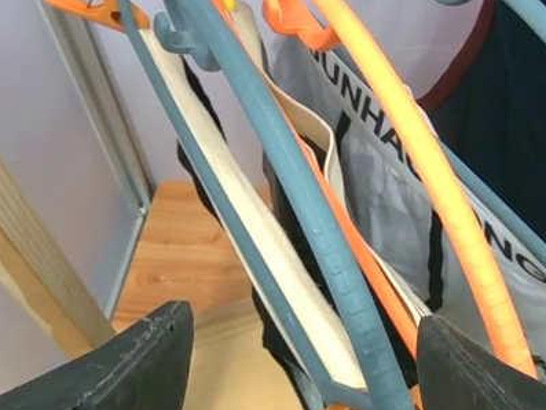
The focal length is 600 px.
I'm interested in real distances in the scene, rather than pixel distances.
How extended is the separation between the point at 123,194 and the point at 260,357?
0.292 m

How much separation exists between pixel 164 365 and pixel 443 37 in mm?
517

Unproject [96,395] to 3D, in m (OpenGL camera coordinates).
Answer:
(-0.026, -0.028, -0.087)

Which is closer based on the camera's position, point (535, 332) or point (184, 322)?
point (184, 322)

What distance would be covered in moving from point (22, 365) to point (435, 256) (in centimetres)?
43.4

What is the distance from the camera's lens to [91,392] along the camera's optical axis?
8.8 cm

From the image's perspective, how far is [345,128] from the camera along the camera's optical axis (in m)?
0.328

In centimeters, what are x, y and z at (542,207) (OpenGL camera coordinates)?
(23.0, -0.2, -49.3)

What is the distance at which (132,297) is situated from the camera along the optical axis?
711mm

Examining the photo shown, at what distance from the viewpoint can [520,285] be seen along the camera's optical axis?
27.4cm

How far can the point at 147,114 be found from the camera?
730 millimetres

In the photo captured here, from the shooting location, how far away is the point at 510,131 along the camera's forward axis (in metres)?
0.481

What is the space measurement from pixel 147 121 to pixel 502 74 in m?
0.430

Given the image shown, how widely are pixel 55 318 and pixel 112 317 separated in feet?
1.378

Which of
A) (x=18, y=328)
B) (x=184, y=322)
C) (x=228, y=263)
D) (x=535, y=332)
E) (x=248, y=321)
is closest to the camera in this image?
(x=184, y=322)

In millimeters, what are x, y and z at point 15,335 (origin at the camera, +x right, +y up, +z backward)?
(-241, -123, -563)

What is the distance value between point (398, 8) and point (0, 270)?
0.429 metres

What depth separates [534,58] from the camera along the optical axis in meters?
0.431

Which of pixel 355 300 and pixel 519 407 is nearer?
pixel 519 407

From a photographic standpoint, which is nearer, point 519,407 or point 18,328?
point 519,407

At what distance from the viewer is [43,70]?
0.587m

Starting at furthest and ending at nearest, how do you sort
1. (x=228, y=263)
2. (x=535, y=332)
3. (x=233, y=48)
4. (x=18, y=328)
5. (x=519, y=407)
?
(x=228, y=263)
(x=18, y=328)
(x=535, y=332)
(x=233, y=48)
(x=519, y=407)

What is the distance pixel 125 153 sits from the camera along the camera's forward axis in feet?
2.462
